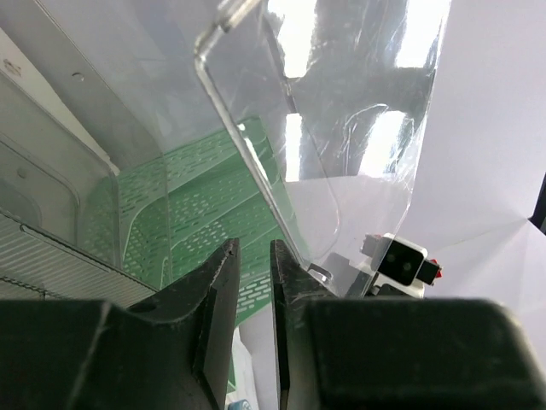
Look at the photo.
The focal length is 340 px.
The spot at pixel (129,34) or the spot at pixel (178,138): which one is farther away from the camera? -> the spot at pixel (178,138)
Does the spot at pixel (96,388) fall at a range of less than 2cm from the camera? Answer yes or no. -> no
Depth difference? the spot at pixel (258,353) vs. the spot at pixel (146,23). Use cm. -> 52.3cm
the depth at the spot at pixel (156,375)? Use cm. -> 5.0cm
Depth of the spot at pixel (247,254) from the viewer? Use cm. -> 70.4cm
